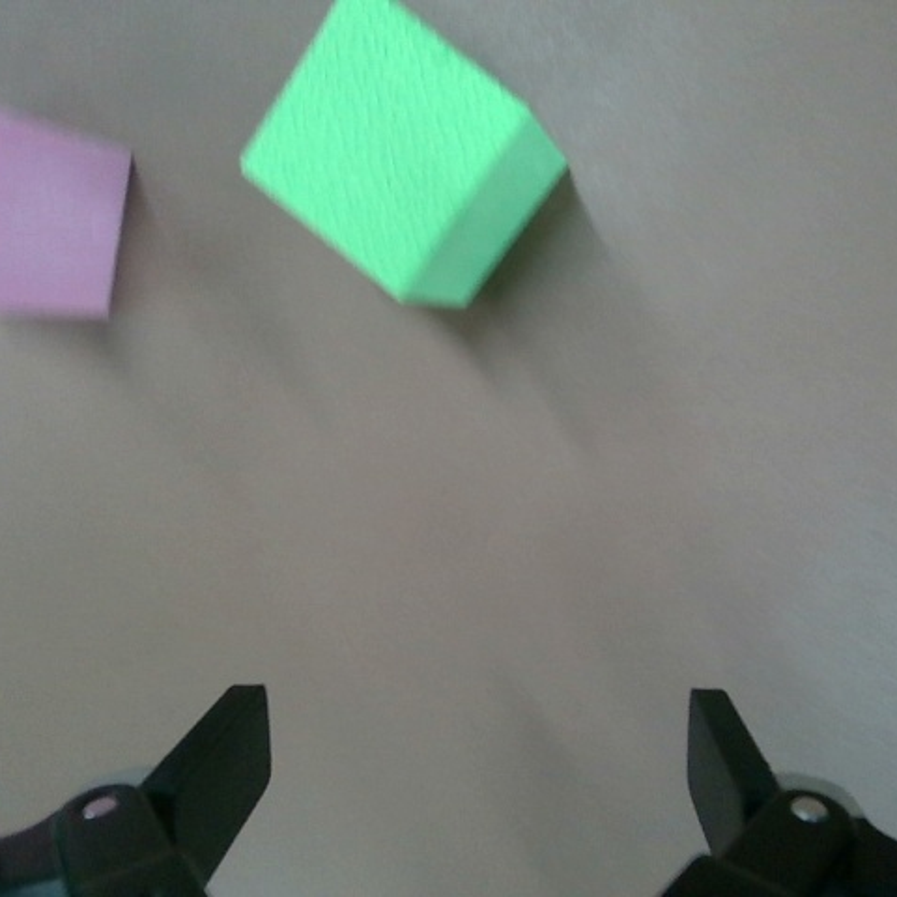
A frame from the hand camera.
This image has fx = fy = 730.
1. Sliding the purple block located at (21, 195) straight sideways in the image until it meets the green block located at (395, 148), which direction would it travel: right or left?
right
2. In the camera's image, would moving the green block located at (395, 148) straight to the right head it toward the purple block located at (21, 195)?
no
